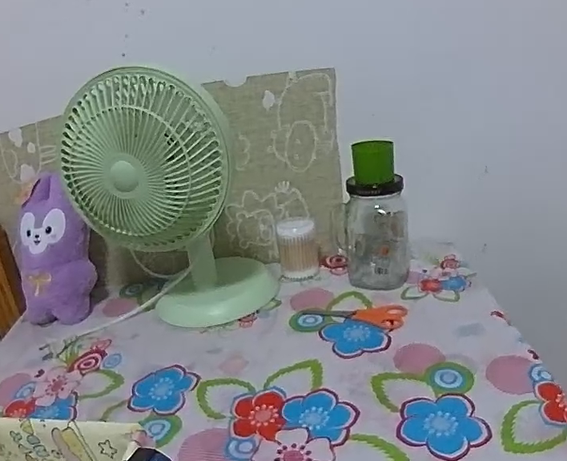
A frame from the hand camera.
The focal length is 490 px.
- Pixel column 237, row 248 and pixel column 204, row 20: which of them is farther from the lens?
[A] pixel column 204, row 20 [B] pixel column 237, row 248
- [B] pixel column 237, row 248
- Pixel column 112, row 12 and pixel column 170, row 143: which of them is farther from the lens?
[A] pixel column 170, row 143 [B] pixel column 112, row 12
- [B] pixel column 112, row 12
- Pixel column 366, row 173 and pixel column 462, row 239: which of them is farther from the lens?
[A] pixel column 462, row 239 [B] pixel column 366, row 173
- [A] pixel column 462, row 239
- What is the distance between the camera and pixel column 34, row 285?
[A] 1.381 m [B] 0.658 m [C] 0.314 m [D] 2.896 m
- [B] 0.658 m
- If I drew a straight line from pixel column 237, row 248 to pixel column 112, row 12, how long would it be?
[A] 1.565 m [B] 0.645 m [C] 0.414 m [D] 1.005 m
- [C] 0.414 m
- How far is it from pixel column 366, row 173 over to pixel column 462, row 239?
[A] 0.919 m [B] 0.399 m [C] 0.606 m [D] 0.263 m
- [D] 0.263 m
